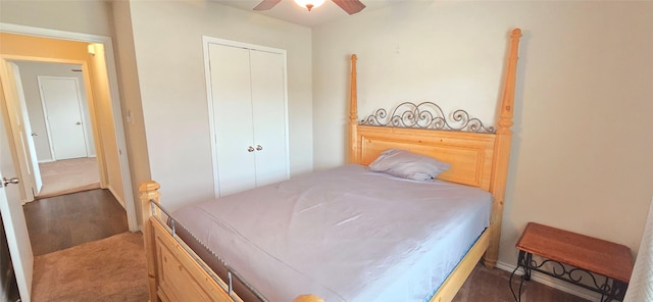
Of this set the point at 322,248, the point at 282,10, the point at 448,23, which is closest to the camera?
the point at 322,248

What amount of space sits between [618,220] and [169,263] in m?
2.94

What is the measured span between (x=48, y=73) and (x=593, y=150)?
31.6 feet

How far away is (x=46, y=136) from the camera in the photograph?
6.69 meters

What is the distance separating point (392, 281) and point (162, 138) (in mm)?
2395

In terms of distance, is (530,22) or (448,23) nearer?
(530,22)

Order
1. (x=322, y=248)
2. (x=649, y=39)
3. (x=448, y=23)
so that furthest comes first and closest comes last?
1. (x=448, y=23)
2. (x=649, y=39)
3. (x=322, y=248)

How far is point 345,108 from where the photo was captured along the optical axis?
3.51m

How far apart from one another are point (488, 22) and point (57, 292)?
4026 millimetres

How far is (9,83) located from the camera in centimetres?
397

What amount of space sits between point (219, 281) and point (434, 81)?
7.96ft

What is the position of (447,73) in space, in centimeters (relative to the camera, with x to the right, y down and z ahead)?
(111, -71, 256)

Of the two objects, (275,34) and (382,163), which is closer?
(382,163)

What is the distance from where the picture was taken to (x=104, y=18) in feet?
8.92

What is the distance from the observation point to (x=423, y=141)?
2723 mm

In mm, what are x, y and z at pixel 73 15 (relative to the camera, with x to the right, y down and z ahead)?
(-2298, -1230, 2533)

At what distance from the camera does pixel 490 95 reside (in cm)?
235

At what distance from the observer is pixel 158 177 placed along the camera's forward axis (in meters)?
2.61

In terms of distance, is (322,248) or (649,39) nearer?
(322,248)

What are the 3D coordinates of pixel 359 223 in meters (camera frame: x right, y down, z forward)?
(0.20, 0.43, 1.65)

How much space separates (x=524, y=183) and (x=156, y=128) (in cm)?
321

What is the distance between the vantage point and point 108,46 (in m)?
2.77

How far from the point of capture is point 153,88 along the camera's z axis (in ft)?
8.18
